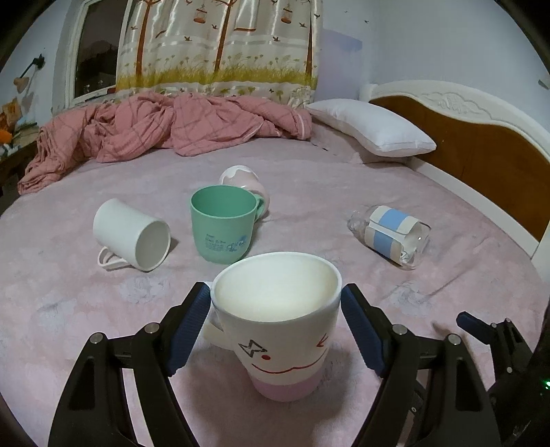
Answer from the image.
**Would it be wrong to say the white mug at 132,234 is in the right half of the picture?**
yes

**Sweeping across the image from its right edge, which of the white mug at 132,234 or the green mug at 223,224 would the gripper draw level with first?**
the green mug

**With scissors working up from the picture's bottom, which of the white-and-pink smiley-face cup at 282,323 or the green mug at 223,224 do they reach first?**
the white-and-pink smiley-face cup

